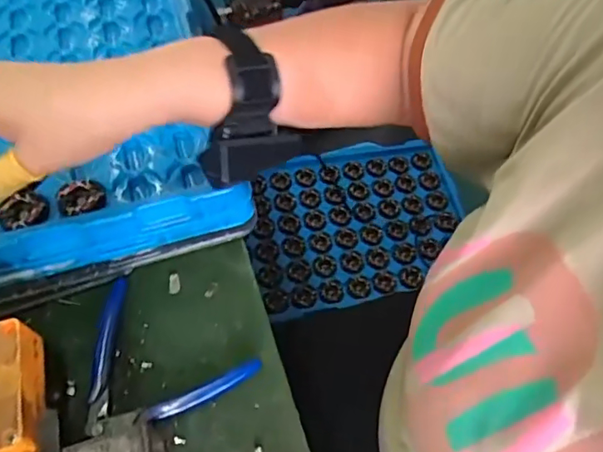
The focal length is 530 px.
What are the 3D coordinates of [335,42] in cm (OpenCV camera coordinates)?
(2.4, -12.5, 35.6)

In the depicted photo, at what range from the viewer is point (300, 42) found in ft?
1.147

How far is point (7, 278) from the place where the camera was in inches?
15.27

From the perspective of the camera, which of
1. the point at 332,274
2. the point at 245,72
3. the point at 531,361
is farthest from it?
the point at 332,274

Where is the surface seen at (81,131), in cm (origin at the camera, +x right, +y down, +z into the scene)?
(-12.1, -5.3, 30.5)

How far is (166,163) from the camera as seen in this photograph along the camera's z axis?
0.416 metres

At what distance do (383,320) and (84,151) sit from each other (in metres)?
0.435

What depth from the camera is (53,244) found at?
37.9 centimetres

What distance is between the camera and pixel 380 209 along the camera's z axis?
2.551ft

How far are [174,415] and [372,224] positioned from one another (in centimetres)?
46.8

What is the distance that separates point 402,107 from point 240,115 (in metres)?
0.133

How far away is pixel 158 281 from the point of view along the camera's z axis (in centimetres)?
41.1

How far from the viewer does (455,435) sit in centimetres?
26.1

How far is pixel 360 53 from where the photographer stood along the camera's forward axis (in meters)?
0.361

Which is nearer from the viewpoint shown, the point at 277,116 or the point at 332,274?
the point at 277,116

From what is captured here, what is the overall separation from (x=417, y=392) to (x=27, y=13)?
0.492 metres

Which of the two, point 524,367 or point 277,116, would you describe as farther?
point 277,116

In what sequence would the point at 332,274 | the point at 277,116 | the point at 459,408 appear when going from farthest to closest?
1. the point at 332,274
2. the point at 277,116
3. the point at 459,408

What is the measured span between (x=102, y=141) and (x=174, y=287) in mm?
137

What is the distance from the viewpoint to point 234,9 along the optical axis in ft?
2.992

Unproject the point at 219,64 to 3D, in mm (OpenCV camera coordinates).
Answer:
(-48, -98, 323)

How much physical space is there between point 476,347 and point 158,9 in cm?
44.2

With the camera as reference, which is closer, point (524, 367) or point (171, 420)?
point (524, 367)
